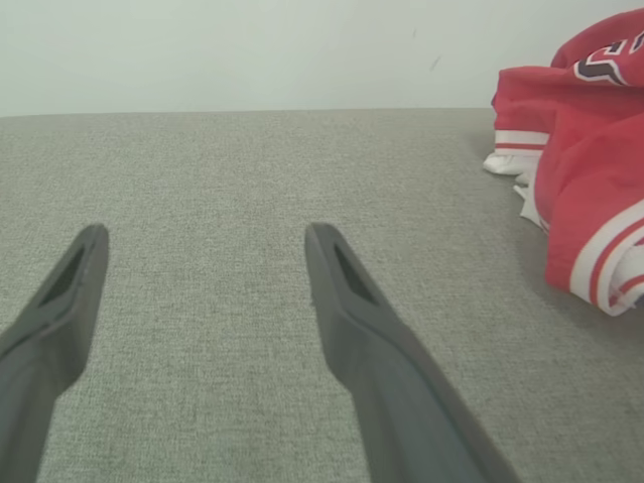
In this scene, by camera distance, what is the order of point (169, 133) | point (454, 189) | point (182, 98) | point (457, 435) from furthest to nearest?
point (182, 98) → point (169, 133) → point (454, 189) → point (457, 435)

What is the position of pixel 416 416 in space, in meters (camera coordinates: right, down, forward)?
(0.013, 0.025, 0.077)

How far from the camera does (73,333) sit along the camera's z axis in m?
0.08

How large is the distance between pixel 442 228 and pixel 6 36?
1.849 feet

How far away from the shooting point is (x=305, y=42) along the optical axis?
612mm

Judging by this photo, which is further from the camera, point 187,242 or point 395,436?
point 187,242

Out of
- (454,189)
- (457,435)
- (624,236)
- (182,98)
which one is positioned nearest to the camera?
(457,435)

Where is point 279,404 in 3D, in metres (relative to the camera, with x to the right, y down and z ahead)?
(-0.018, 0.069, 0.209)

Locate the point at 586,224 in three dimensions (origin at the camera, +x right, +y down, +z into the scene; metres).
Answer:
(0.121, -0.008, 0.262)

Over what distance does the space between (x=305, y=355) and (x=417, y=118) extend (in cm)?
30.3

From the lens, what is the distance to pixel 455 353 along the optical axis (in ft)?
0.79

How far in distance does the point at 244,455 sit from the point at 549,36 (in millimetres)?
659

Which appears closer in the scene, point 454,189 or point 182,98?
point 454,189

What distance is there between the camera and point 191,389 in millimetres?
207

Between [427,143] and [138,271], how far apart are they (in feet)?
0.85

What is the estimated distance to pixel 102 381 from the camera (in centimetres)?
20.3

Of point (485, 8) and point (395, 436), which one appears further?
point (485, 8)

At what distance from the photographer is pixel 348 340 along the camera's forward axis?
91 millimetres

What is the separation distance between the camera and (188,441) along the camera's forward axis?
191 millimetres

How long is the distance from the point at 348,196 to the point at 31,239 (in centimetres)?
20.1

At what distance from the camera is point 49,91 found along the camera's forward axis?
57.5 cm

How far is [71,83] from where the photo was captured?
0.57 meters

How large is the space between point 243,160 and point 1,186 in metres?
0.18
